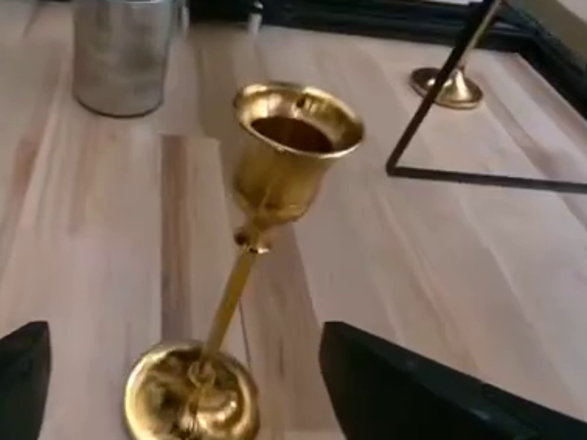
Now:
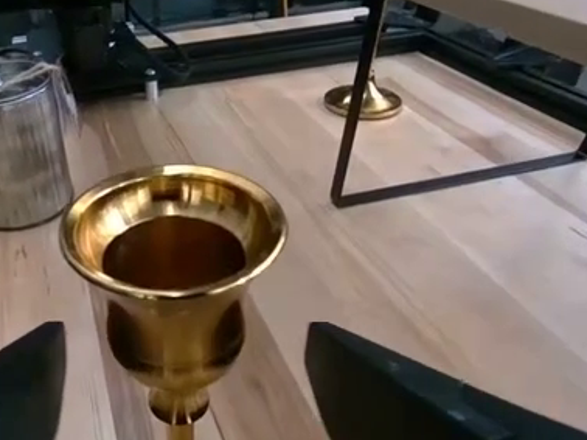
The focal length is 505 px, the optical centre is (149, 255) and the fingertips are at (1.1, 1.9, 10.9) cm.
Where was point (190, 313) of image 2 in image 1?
[292, 166]
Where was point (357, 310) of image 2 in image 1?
[376, 257]
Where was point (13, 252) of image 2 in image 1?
[103, 134]
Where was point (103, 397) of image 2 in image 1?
[156, 263]
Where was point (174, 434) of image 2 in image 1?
[242, 263]
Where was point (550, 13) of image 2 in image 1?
out of view
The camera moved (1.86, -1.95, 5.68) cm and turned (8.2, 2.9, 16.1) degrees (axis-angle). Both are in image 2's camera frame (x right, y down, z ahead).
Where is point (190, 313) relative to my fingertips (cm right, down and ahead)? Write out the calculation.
Same point in image 1: (292, 166)
Lens distortion: small
With the camera's turn undone = (292, 166) rotated by (-8.2, -2.9, -16.1) degrees = (243, 208)
Parallax in y = 208 - 313 = -105 px
Pixels from centre = 208 - 255 = -47 px
Depth = (focal length × move down - pixels from centre × move ahead) / parallax = (505 × (-1.95) - (-47) × 5.68) / (-105) = (-984.75 - (-266.96)) / (-105) = -717.79 / (-105) = 6.8 cm
Right of the camera = (x - centre x) × depth / focal length = (190 - 149) × 6.8 / 505 = 0.6 cm
Down from the camera = (y - centre y) × depth / focal length = (313 - 255) × 6.8 / 505 = 0.8 cm
Offset = (right, down, depth) - fingertips = (0.6, 0.8, 6.8) - (1.1, 1.9, 10.9) = (-0.5, -1.1, -4.1) cm
Would the fingertips close on that exact spot? no
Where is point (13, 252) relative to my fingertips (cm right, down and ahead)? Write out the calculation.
Same point in image 1: (103, 134)
Lens distortion: small
With the camera's turn undone = (103, 134) rotated by (-8.2, -2.9, -16.1) degrees = (57, 228)
Parallax in x = 57 - 13 = 44 px
Pixels from centre = 57 - 149 = -92 px
Depth = (focal length × move right - pixels from centre × move ahead) / parallax = (505 × 1.86 - (-92) × 5.68) / 44 = (939.3 - (-522.56)) / 44 = 1461.86 / 44 = 33.2 cm
Right of the camera = (x - centre x) × depth / focal length = (13 - 149) × 33.2 / 505 = -8.9 cm
Down from the camera = (y - centre y) × depth / focal length = (252 - 255) × 33.2 / 505 = -0.2 cm
Offset = (right, down, depth) - fingertips = (-8.9, -0.2, 33.2) - (1.1, 1.9, 10.9) = (-10.0, -2.1, 22.3) cm
Would the fingertips close on that exact spot? no
